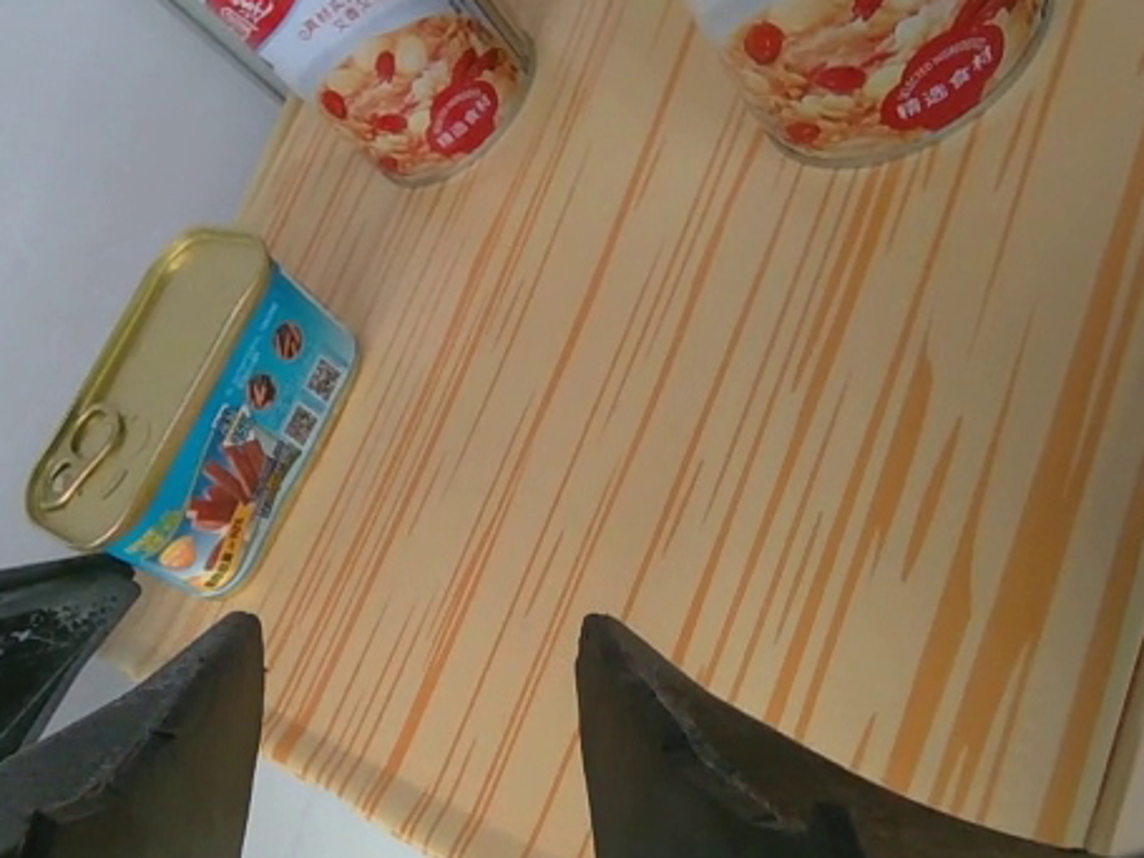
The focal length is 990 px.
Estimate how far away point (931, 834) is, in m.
0.070
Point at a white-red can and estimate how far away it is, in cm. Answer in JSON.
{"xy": [368, 11], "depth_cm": 26.3}
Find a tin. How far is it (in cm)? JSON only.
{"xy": [179, 456], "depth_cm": 26.3}
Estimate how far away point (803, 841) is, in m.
0.068
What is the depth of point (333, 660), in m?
0.259
